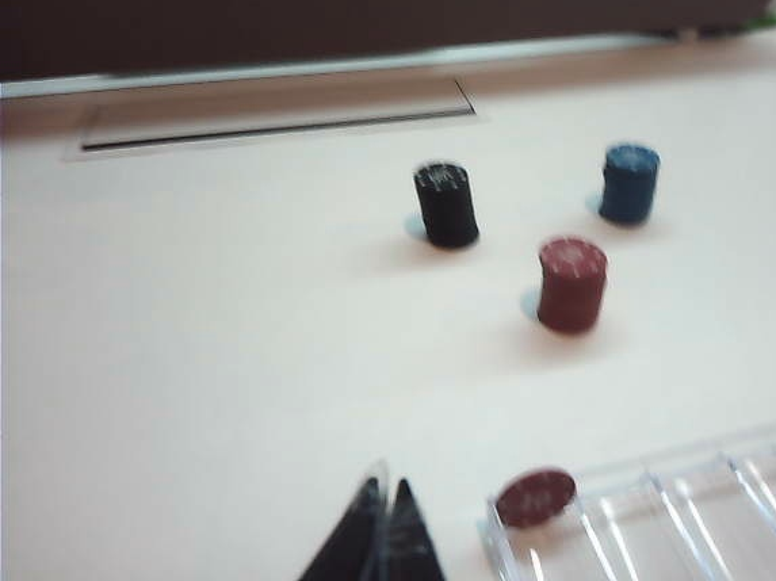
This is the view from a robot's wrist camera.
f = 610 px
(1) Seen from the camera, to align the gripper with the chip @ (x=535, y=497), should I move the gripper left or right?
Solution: right
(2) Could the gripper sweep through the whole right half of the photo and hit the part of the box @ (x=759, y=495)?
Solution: yes
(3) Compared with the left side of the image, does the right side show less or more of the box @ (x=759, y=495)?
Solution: more
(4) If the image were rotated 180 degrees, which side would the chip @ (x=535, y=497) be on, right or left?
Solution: left
